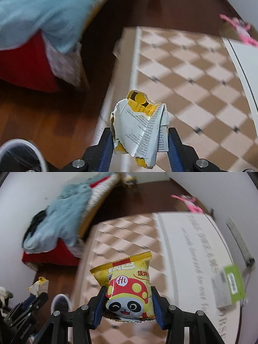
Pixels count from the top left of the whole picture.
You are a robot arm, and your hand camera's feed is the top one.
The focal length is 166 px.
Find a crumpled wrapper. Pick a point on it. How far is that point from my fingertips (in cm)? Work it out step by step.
Where the fingertips would meet: at (139, 131), depth ≈ 13.1 cm
Crumpled wrapper: at (139, 131), depth ≈ 12.7 cm
Ahead = object depth - fingertip depth = 12.7 - 13.1 = -0.4 cm
Right of the fingertips ≈ 0.0 cm
Down from the fingertips ≈ -0.1 cm
Total distance = √(ahead² + right² + down²) = √((-0.4)² + 0.0² + (-0.1)²) = 0.4 cm
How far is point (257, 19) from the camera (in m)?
1.059
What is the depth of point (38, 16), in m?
0.452
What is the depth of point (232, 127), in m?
0.292
